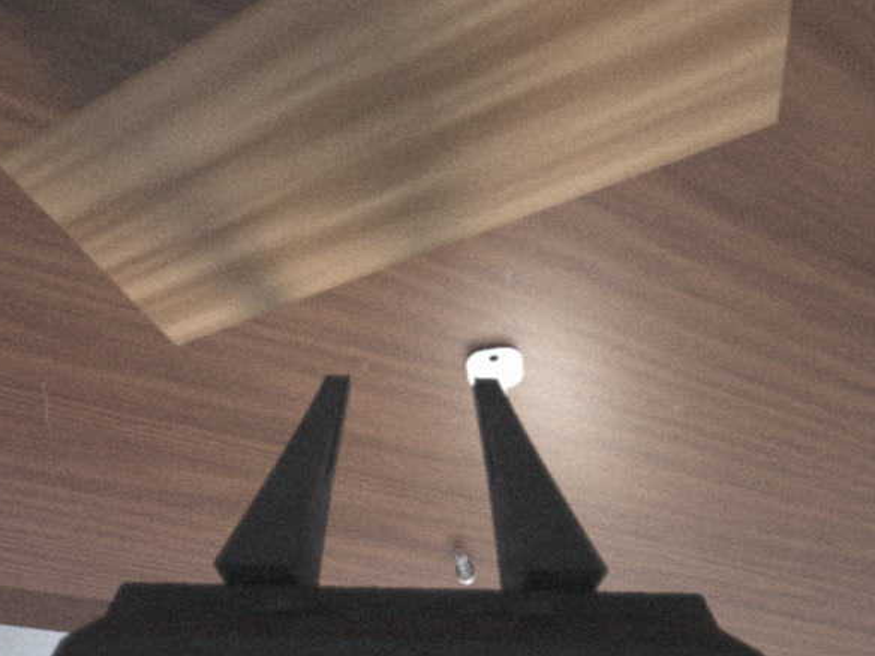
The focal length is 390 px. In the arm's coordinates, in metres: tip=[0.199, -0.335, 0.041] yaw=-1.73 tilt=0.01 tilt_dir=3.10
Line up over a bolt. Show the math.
Bolt: pixel (465, 569)
Spot straight below the gripper: (412, 319)
Error right in the picture ≈ 0.031 m
Error up in the picture ≈ -0.169 m
Picture right, in the arm's axes = (cos(yaw), sin(yaw)) = (cos(-1.73), sin(-1.73)) = (-0.159, -0.987)
Picture up, in the arm's axes = (-sin(yaw), cos(yaw)) = (0.987, -0.159)
Move = error right × picture right + error up × picture up = 0.031 × (-0.159, -0.987) + (-0.169) × (0.987, -0.159) = (-0.172, -0.004) m
Goal = tip + move = (0.199, -0.335) + (-0.172, -0.004) = (0.027, -0.339) m
Length of the move = √((-0.172)² + (-0.004)²) = 0.172 m
Lined up before the move (within 0.02 m)? 0.172 ≥ 0.02, so no
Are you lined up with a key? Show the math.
Key: pixel (496, 364)
Spot straight below the gripper: (412, 319)
Error right in the picture ≈ 0.030 m
Error up in the picture ≈ -0.017 m
Picture right, in the arm's axes = (cos(yaw), sin(yaw)) = (cos(-1.73), sin(-1.73)) = (-0.159, -0.987)
Picture up, in the arm's axes = (-sin(yaw), cos(yaw)) = (0.987, -0.159)
Move = error right × picture right + error up × picture up = 0.030 × (-0.159, -0.987) + (-0.017) × (0.987, -0.159) = (-0.022, -0.027) m
Goal = tip + move = (0.199, -0.335) + (-0.022, -0.027) = (0.177, -0.362) m
Length of the move = √((-0.022)² + (-0.027)²) = 0.035 m
Lined up (within 0.02 m)? 0.035 ≥ 0.02, so no
